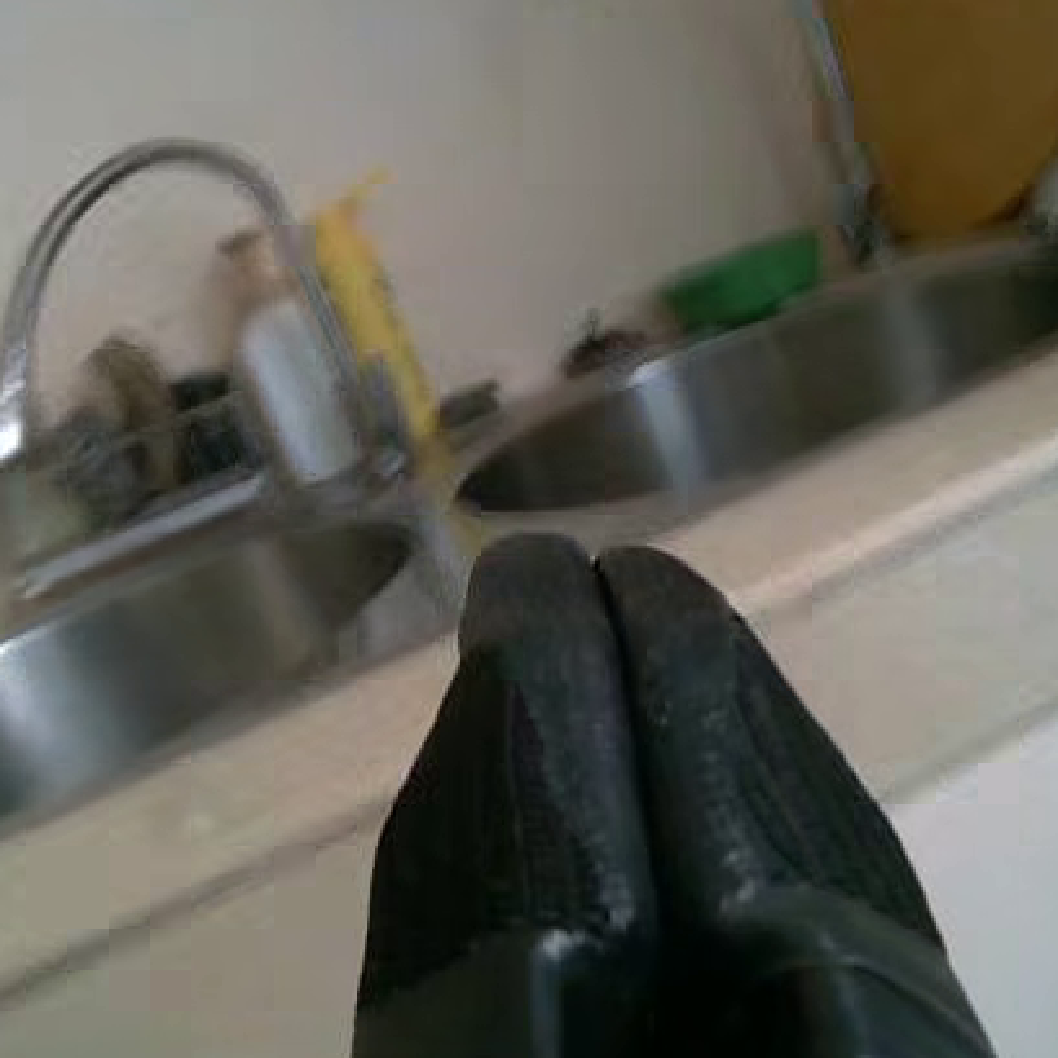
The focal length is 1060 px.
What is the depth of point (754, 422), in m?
0.792
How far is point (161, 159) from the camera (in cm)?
65.1
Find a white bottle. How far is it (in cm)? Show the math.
Position in the image: (283, 368)
Opposite edges: (235, 239), (325, 479)
Apparent size = √((325 − 235)² + (479 − 239)²) = 256 px
Actual size ≈ 18.7 cm
Distance from the camera = focal length × actual size ÷ apparent size = 1060 × 18.7 ÷ 256 = 77.4 cm
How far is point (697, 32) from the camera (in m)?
0.877
